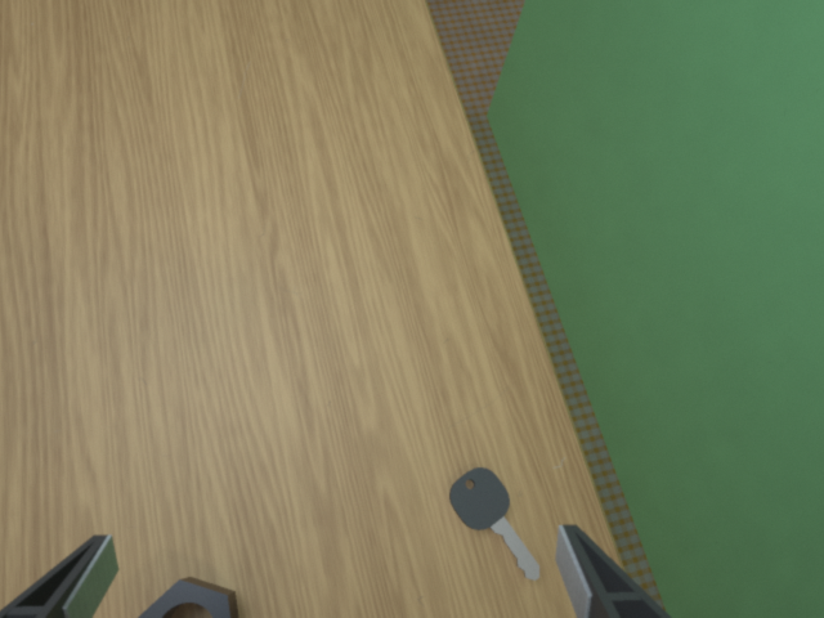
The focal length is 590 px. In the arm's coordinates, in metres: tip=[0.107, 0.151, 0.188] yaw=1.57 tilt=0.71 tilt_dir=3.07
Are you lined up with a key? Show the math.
Key: pixel (491, 513)
Where the gripper would land, going straight down: (341, 540)
Offset right in the picture ≈ 0.061 m
Offset up in the picture ≈ 0.009 m
Picture right, in the arm's axes = (cos(yaw), sin(yaw)) = (cos(1.57), sin(1.57)) = (0.001, 1.000)
Picture up, in the arm's axes = (-sin(yaw), cos(yaw)) = (-1.000, 0.001)
Move = offset right * picture right + offset up * picture up = 0.061 * (0.001, 1.000) + 0.009 * (-1.000, 0.001) = (-0.009, 0.061) m
New position = tip + move = (0.107, 0.151) + (-0.009, 0.061) = (0.098, 0.212) m
Distance to move = sqrt((-0.009)^2 + 0.061^2) = 0.062 m
Lined up (within 0.02 m)? 0.062 >= 0.02, so no
